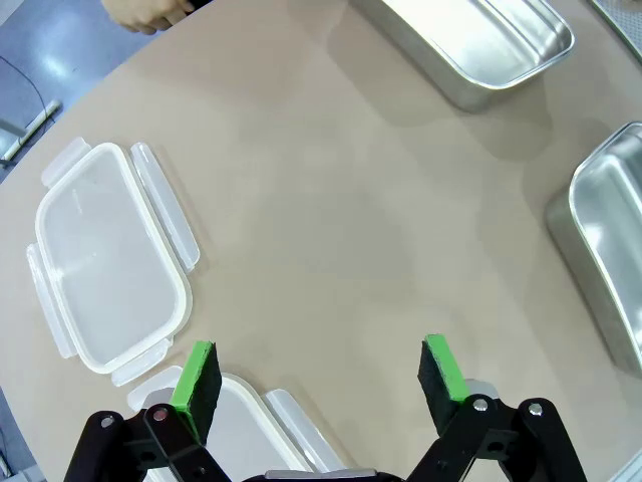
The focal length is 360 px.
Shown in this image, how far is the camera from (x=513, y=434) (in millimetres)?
86

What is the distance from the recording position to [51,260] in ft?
0.91

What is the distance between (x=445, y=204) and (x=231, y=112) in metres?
0.18

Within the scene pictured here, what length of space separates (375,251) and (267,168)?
10.1 cm

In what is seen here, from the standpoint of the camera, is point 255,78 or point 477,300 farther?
point 255,78

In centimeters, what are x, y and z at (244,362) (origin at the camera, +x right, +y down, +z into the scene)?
(-5.6, 8.4, 25.2)

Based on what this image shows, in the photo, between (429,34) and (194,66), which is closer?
(429,34)

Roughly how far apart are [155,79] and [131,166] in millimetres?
87

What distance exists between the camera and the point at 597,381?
0.22 metres

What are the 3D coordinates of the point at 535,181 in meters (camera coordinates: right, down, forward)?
(0.165, -0.050, 0.244)

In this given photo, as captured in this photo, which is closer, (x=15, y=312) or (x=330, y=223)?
(x=330, y=223)

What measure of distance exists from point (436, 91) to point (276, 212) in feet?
0.52

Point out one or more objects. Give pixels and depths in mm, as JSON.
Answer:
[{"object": "table", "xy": [331, 201], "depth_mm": 259}, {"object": "tin", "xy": [608, 252], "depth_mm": 228}]

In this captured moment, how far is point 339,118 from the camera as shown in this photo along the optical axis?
10.45 inches

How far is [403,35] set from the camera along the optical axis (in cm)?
23.9

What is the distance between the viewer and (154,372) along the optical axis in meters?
0.26

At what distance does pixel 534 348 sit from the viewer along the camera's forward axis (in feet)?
0.75

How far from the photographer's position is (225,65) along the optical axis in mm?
283
